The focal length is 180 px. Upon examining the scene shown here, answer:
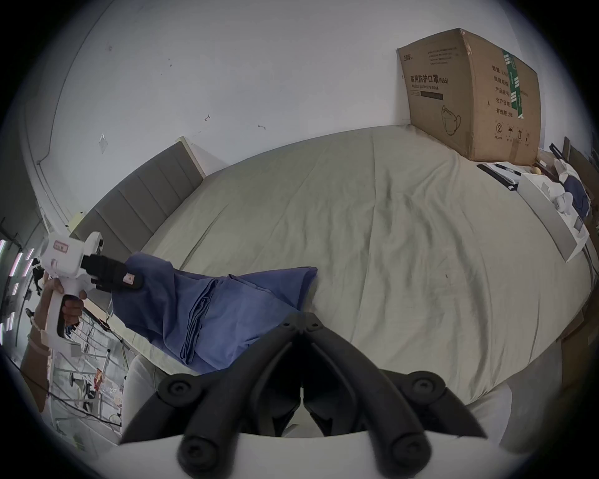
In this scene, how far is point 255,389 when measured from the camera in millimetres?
46

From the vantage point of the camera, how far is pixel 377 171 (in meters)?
0.466

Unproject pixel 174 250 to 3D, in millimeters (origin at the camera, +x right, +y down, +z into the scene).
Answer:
(-433, 38, 520)

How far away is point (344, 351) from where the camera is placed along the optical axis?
0.211 feet

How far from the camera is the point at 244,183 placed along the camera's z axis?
0.731 m

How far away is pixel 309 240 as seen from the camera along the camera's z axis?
13.93 inches

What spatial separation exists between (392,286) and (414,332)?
76 mm

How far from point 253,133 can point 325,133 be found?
45.8 cm

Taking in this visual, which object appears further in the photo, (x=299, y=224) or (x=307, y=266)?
(x=299, y=224)

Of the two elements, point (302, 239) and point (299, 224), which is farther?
point (299, 224)

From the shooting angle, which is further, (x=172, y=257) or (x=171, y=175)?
(x=171, y=175)

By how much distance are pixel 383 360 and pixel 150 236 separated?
108.9 centimetres

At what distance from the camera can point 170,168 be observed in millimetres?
889

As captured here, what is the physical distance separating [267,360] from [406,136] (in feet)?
3.096

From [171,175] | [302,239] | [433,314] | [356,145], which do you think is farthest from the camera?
[171,175]

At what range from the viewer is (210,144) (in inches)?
41.40

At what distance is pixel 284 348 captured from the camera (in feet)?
0.234

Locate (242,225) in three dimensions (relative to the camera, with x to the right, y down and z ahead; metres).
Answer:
(-0.156, -0.040, 0.475)

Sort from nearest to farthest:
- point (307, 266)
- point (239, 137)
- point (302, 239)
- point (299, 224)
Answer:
1. point (307, 266)
2. point (302, 239)
3. point (299, 224)
4. point (239, 137)

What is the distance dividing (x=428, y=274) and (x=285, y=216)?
33.4 cm

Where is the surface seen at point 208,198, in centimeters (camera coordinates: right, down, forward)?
(-43.4, -19.6, 76.3)

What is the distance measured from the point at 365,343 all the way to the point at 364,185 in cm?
37.5

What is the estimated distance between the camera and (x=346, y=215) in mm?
372
